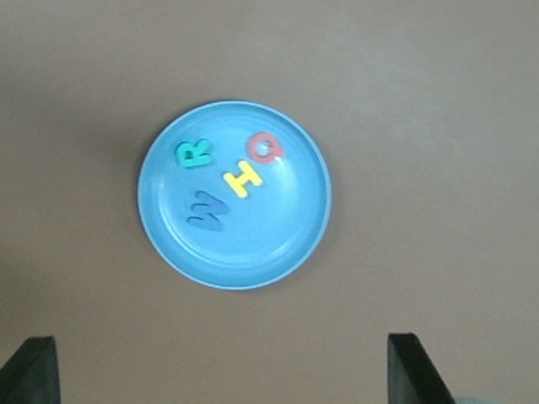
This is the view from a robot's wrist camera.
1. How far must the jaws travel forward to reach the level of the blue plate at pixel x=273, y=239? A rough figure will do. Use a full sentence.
The along-axis distance from the fingertips to the blue plate works out to 17 inches.
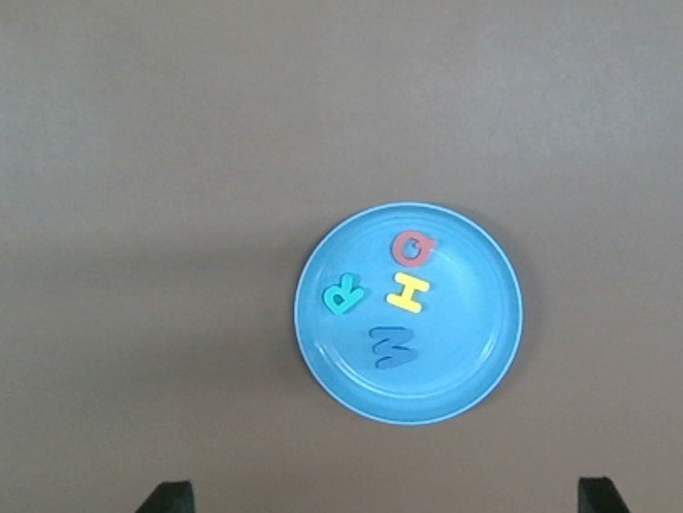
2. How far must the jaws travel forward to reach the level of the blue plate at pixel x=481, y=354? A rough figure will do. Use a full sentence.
The along-axis distance from the fingertips to the blue plate at pixel x=481, y=354 works out to 16 inches.
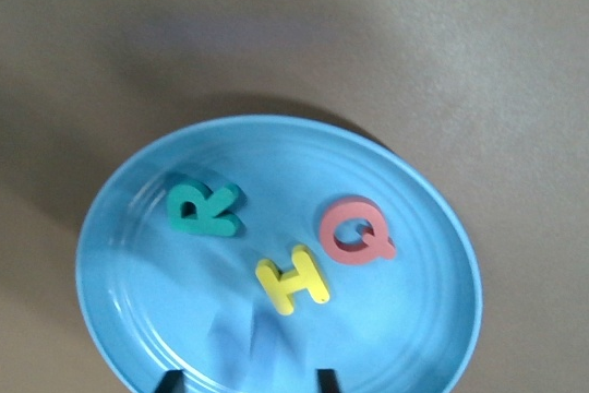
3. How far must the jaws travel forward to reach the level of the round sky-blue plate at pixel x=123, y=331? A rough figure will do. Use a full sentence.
The along-axis distance from the fingertips to the round sky-blue plate at pixel x=123, y=331 works out to 3 inches.
